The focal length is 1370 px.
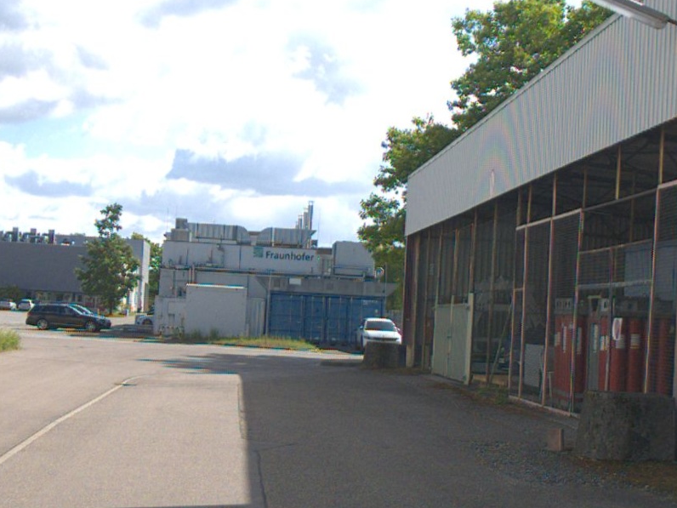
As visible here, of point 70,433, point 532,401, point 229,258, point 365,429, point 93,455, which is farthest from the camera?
point 229,258

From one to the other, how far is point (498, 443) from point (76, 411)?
6961 millimetres

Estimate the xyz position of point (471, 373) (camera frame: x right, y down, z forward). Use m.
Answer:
(3.08, 2.66, 32.21)

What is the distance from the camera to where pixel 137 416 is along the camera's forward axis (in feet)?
66.4

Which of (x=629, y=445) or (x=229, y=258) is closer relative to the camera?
(x=629, y=445)

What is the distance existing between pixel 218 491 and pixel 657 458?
19.3 ft

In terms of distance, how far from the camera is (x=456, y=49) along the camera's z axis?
54281 millimetres

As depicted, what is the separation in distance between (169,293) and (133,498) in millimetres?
65287

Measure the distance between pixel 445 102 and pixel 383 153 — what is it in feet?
18.8

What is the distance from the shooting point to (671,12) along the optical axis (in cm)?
1718

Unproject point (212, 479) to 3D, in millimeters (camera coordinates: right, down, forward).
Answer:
(-1176, 1996, 12655)

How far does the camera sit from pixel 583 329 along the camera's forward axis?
919 inches

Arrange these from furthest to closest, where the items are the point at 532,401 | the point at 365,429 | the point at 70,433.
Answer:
the point at 532,401
the point at 365,429
the point at 70,433

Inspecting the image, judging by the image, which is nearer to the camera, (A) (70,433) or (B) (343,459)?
(B) (343,459)

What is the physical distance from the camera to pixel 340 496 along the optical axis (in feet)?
39.0

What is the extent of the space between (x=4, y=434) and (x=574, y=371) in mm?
9871

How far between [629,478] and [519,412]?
9023 millimetres

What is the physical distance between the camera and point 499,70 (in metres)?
49.2

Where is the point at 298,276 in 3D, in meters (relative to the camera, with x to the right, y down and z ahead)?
(-2.27, 1.25, 77.01)

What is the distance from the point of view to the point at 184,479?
12.8 m

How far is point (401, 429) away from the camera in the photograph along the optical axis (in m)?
19.1

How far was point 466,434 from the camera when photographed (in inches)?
736

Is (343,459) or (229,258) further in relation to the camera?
(229,258)
